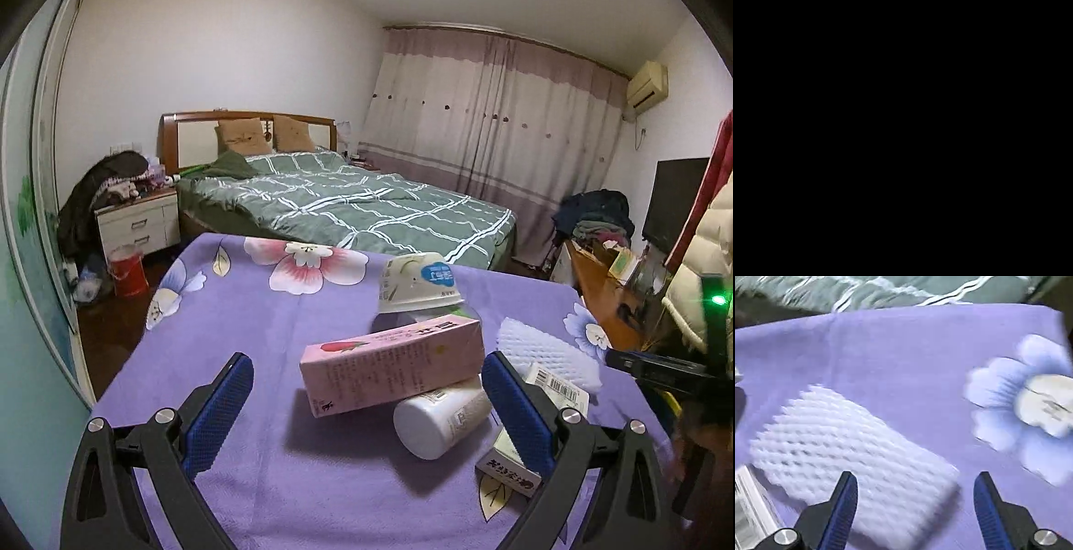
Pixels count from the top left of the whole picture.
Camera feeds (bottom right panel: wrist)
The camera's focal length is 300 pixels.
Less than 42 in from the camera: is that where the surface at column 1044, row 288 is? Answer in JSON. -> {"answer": true}
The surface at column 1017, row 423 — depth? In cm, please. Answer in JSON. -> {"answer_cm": 20.2}
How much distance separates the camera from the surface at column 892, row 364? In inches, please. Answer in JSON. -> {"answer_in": 10.3}
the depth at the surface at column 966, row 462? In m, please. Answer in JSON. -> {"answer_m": 0.190}
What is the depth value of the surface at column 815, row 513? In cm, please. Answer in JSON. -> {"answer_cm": 9.1}
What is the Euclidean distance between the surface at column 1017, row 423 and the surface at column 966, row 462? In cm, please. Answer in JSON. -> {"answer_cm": 4.8}
